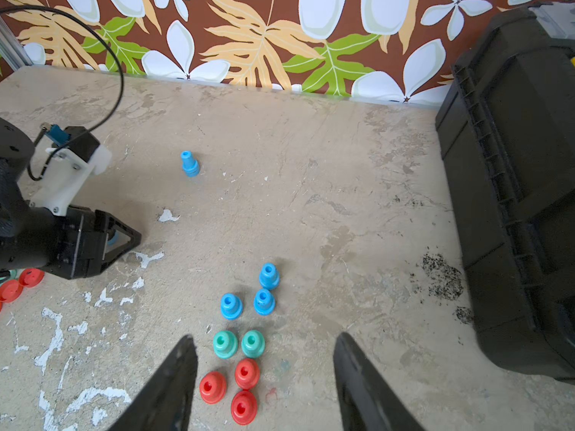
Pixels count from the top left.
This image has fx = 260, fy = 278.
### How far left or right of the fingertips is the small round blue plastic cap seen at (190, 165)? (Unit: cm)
left 12.3

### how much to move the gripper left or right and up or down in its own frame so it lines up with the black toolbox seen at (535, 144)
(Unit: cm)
right 26.4 and up 2.2

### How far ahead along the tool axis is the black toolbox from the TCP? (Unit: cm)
18.7

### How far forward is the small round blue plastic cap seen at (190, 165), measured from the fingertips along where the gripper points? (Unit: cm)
33.6

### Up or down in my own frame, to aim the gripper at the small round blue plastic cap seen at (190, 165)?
down

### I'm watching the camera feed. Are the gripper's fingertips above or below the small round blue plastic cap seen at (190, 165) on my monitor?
below

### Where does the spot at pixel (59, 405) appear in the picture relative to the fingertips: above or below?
below

